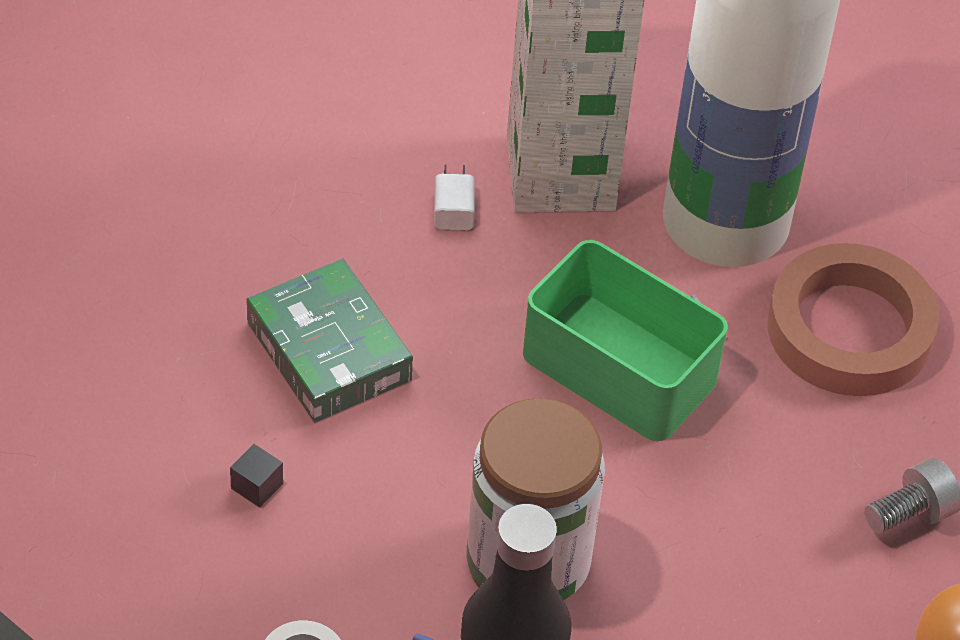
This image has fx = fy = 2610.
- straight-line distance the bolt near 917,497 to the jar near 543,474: 0.26 meters
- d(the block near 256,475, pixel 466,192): 0.27 meters
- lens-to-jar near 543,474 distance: 1.50 meters
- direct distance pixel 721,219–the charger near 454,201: 0.18 meters
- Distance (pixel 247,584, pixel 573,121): 0.38 meters
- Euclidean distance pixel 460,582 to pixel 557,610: 0.21 meters
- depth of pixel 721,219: 1.73 meters
